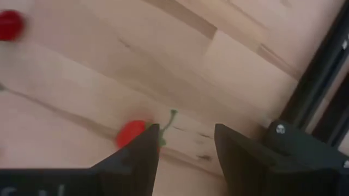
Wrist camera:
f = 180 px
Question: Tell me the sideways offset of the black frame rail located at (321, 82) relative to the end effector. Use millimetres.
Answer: right 164 millimetres

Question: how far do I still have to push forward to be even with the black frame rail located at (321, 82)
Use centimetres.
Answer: 10.3 centimetres

